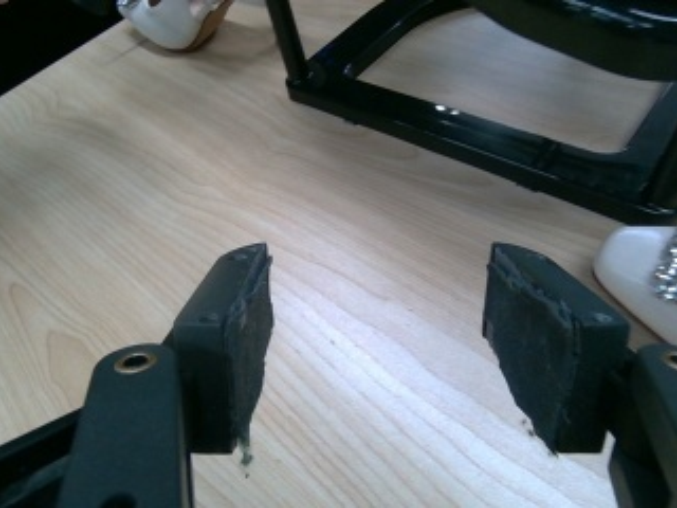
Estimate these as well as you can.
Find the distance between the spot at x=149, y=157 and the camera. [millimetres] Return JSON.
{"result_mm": 346}

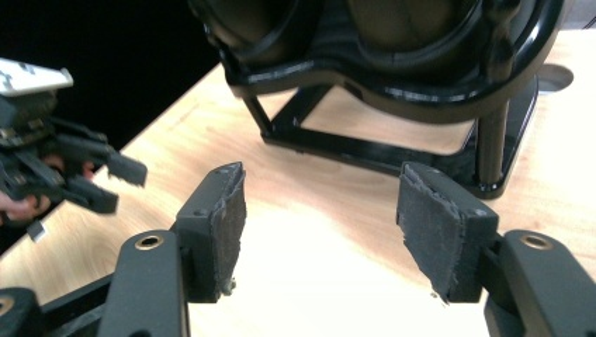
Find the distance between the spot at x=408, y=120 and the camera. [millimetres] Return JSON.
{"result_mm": 195}

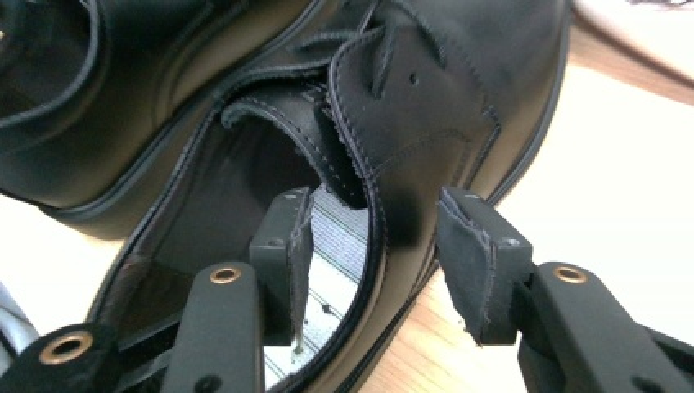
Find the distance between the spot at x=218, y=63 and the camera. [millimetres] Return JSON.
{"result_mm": 200}

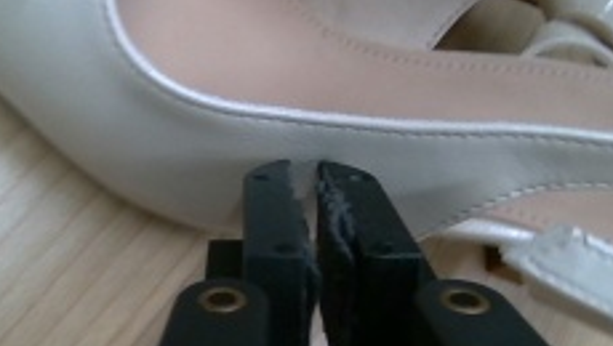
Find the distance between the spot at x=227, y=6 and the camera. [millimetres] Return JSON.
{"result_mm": 139}

